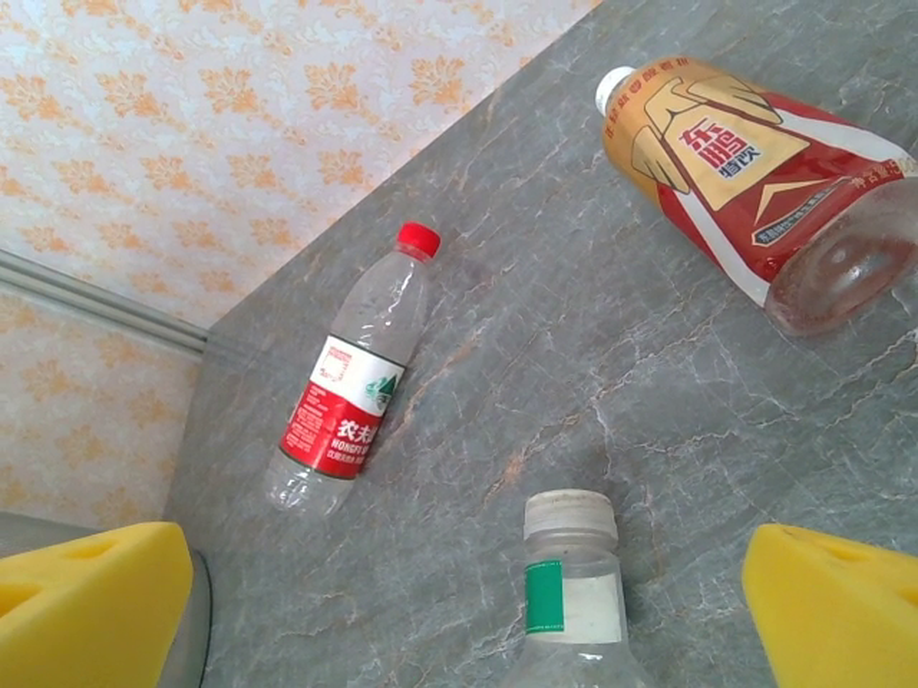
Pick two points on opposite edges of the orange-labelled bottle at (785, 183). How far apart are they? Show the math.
True span ≈ 14.3 cm
Edges: (662, 62), (891, 287)
Span in pixels = √((891 - 662)² + (287 - 62)²) = 321 px
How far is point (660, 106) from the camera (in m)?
0.256
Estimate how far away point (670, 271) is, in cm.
29.5
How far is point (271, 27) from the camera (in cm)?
45.6
